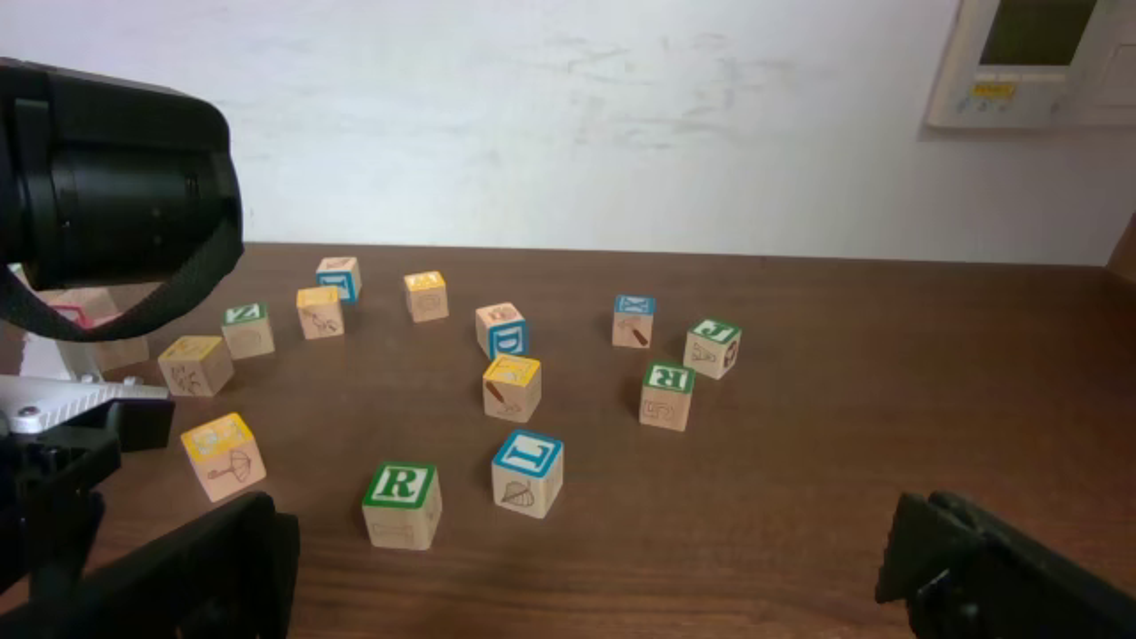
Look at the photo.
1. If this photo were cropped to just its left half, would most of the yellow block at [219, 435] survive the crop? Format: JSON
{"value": "yes"}
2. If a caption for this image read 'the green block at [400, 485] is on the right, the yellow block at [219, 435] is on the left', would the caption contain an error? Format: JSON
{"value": "no"}
